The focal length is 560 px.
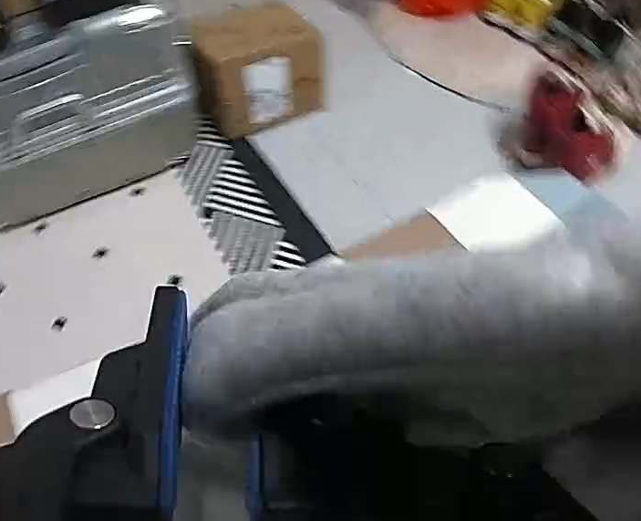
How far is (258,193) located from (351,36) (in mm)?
595

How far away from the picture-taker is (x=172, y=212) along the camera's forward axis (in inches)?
38.92

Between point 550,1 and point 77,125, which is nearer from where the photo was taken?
point 77,125

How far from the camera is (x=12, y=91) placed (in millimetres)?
763

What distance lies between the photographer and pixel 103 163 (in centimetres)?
96.2

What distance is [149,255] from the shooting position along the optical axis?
3.040 feet

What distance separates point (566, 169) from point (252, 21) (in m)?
0.692

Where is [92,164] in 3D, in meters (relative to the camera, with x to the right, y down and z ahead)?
(-0.411, -0.169, 0.952)

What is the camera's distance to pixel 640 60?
1062 millimetres

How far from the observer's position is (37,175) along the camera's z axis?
2.974 ft

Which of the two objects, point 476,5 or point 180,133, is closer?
point 180,133

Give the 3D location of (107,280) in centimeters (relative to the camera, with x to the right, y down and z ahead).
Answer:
(-34.9, 3.9, 88.8)

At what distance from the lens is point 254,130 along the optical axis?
44.09 inches

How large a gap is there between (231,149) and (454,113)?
470 mm

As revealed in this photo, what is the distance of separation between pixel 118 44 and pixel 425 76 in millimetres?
702

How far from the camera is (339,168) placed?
104.5 cm

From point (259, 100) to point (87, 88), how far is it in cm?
36.0

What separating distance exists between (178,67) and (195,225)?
27.8 cm

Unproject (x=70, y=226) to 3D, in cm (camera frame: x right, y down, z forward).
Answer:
(-45.7, -5.5, 96.6)

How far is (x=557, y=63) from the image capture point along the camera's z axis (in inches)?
45.74
